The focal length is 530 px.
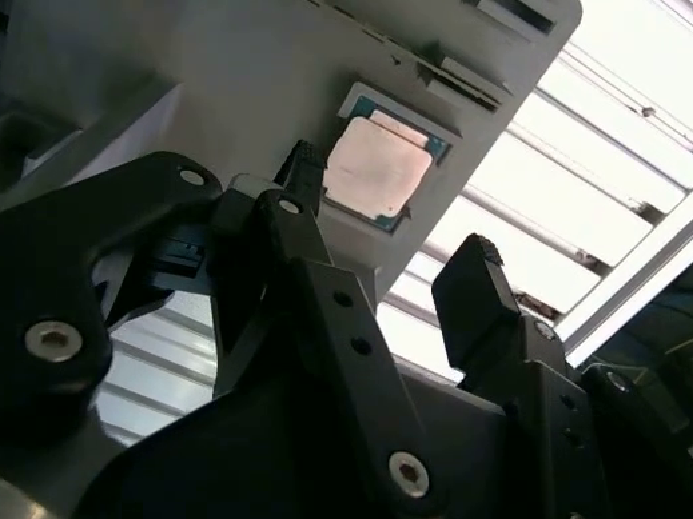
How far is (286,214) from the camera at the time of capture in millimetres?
111

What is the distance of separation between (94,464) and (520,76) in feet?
0.748

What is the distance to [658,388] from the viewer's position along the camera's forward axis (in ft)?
4.737

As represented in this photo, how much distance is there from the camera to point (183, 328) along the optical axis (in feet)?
1.071

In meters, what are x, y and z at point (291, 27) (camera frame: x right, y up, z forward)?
(-0.023, 0.100, 0.224)

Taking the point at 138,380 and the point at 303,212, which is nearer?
the point at 303,212

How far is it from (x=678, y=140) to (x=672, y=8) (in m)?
0.065

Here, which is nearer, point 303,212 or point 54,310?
point 54,310

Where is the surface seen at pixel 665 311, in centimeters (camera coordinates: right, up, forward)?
(78.3, -12.8, 128.0)

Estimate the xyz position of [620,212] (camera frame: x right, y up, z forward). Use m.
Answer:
(0.146, 0.025, 0.278)

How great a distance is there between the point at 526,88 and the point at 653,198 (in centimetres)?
10.0

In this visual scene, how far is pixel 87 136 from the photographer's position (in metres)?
0.178

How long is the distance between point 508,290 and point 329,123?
14.0 cm

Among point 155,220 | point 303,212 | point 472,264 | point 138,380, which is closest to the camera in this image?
point 155,220

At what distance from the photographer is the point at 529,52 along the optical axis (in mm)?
227

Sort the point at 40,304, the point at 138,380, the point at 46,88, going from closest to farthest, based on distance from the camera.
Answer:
the point at 40,304 < the point at 46,88 < the point at 138,380

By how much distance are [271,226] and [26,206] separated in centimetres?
4.2

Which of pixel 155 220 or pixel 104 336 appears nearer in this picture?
pixel 104 336

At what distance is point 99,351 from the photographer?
66 millimetres

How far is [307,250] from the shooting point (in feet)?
0.335

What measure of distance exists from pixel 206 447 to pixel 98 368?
0.016 metres

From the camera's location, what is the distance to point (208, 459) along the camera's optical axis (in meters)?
0.064

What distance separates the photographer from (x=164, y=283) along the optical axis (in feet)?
0.341
